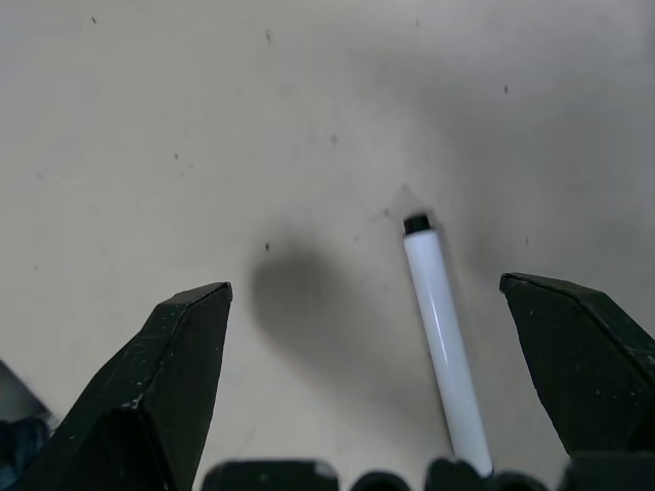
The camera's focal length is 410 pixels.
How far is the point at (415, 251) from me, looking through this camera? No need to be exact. 12 centimetres
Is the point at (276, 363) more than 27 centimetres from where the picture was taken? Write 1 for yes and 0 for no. 0
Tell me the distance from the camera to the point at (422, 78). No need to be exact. 12 centimetres
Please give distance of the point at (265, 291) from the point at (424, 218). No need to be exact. 5 centimetres
